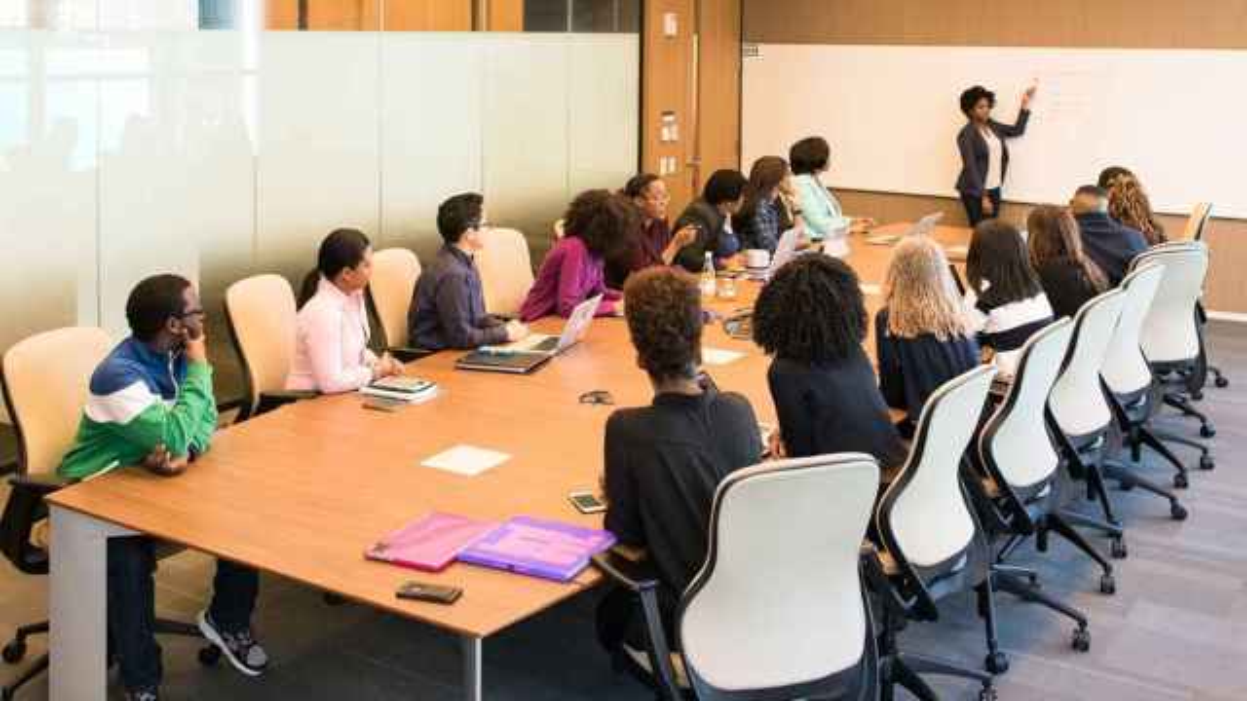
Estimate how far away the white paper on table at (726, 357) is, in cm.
559.8
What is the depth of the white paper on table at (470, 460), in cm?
416.8
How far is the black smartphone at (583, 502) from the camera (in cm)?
377.9
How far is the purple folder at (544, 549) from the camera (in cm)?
344.7
